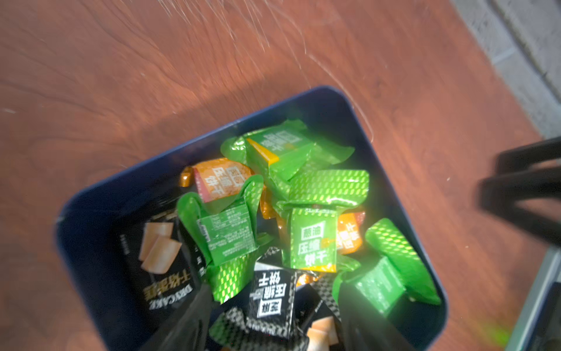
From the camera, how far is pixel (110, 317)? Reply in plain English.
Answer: Relative to the camera, pixel (110, 317) sits at a depth of 104 millimetres.
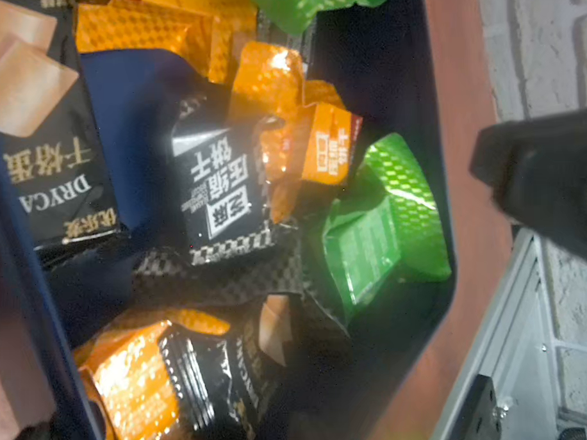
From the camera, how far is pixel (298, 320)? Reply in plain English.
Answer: Relative to the camera, pixel (298, 320) sits at a depth of 223 millimetres.
